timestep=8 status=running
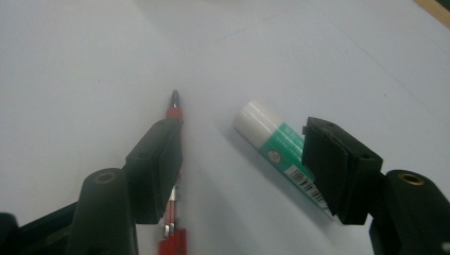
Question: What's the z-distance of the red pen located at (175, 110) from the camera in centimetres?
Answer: Estimated at 15.7 centimetres.

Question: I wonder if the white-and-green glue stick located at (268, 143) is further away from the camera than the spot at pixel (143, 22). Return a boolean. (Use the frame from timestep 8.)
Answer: False

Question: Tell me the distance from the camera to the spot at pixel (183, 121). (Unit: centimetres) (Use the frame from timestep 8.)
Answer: About 16.4 centimetres.

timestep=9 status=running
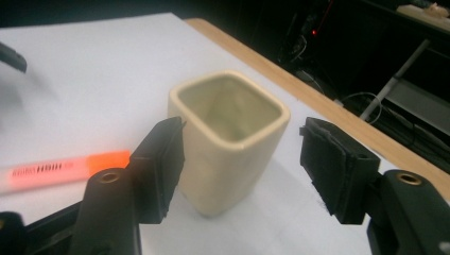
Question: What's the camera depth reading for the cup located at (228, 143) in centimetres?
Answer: I'd estimate 15.3 centimetres.

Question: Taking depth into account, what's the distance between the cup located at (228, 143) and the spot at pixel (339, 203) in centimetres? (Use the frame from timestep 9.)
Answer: They're about 8.5 centimetres apart.

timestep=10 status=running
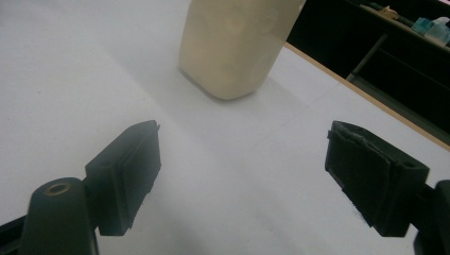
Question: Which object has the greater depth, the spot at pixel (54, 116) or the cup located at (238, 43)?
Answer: I think the cup located at (238, 43).

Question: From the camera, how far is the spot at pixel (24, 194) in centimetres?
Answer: The depth is 11.9 centimetres.

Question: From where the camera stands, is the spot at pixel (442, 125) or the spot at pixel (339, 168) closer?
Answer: The closer one is the spot at pixel (339, 168).

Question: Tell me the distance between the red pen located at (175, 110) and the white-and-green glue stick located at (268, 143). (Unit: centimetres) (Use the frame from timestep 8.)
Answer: 6.6 centimetres

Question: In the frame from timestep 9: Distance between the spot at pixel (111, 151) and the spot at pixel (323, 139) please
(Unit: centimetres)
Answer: I'd say 23.9 centimetres.

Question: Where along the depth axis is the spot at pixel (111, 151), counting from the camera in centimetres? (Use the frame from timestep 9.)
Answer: Looks like 25.9 centimetres.

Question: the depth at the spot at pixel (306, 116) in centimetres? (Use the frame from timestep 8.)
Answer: Estimated at 19.1 centimetres.

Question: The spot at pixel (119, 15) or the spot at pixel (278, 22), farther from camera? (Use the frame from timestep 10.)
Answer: The spot at pixel (119, 15) sits farther back.

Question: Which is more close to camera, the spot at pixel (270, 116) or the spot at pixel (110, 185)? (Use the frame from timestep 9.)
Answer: That would be the spot at pixel (110, 185).

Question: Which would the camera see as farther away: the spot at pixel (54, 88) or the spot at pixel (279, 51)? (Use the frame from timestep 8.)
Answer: The spot at pixel (279, 51) lies farther out.

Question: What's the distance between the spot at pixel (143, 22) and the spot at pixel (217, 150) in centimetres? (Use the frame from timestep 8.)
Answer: My estimate is 12.7 centimetres.

